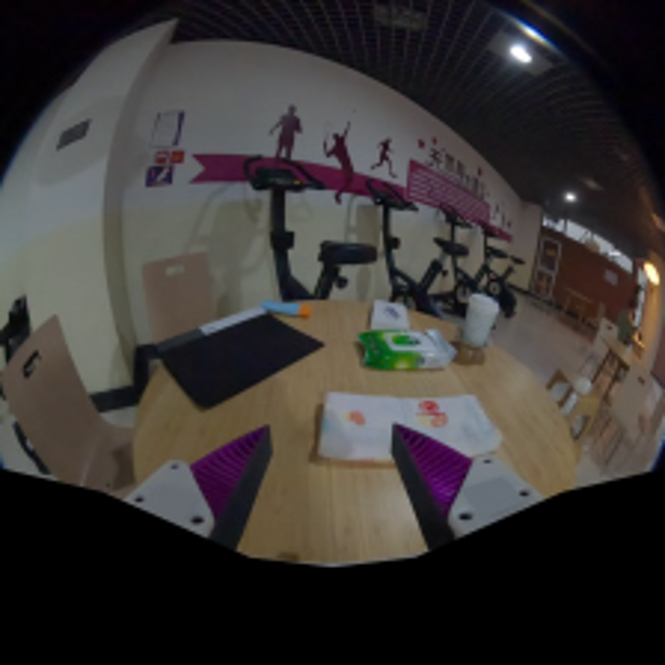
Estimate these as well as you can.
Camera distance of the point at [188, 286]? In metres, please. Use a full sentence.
The point at [188, 286] lies at roughly 1.162 metres from the camera.

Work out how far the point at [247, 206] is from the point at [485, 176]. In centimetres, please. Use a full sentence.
The actual distance between the point at [247, 206] and the point at [485, 176] is close to 425.3 centimetres.

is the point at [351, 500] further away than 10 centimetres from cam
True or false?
true

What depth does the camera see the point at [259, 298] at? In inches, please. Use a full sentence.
In camera coordinates, the point at [259, 298] has a depth of 85.4 inches.

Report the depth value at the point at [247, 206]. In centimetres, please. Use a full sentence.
From the lens, the point at [247, 206] is about 173.2 centimetres away.

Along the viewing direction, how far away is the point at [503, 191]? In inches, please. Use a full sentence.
The camera sees the point at [503, 191] at a depth of 161.1 inches.

